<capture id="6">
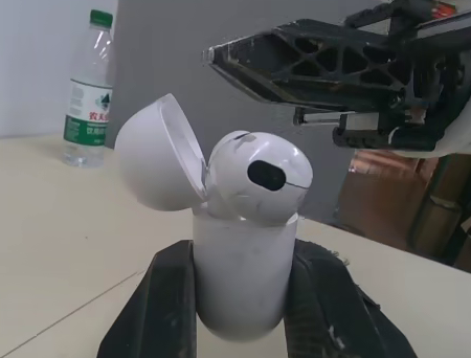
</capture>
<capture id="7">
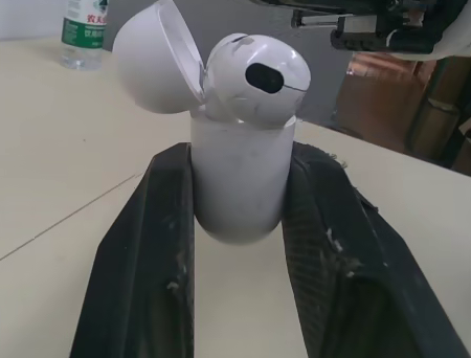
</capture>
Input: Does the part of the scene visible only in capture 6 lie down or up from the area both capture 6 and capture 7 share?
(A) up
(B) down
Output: A
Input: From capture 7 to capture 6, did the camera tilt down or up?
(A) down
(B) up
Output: B
